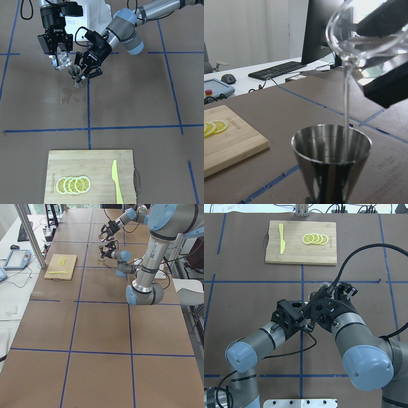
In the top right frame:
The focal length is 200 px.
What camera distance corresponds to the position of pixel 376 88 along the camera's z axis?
162mm

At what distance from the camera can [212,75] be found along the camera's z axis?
1239mm

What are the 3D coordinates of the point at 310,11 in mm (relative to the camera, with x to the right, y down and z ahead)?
(19, -388, 855)

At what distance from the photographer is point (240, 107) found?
60.7cm

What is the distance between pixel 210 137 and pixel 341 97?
0.425 metres

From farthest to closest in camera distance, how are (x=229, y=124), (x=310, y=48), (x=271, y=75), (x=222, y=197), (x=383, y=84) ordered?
(x=271, y=75), (x=310, y=48), (x=229, y=124), (x=222, y=197), (x=383, y=84)

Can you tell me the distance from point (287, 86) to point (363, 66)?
0.620m

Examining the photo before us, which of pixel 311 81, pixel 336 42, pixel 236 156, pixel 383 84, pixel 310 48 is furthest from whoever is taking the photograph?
pixel 310 48

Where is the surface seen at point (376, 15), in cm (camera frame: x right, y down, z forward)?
(5.7, -7.0, 15.9)

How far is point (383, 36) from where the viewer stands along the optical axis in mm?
162

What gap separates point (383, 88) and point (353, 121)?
0.391 metres

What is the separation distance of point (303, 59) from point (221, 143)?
0.627 meters

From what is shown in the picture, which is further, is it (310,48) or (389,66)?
(310,48)

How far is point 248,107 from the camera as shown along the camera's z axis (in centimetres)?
60.8

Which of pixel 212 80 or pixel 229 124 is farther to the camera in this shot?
pixel 212 80

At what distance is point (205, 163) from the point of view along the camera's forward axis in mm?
362

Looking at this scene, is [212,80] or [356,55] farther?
[212,80]

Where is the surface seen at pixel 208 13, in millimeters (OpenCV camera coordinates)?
(-1109, -1009, 2279)

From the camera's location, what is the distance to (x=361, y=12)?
16.3 cm

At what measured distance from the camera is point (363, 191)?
0.327 m

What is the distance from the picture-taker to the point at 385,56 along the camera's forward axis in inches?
6.35

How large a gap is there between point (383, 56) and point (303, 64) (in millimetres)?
824

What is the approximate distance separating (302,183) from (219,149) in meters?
0.181
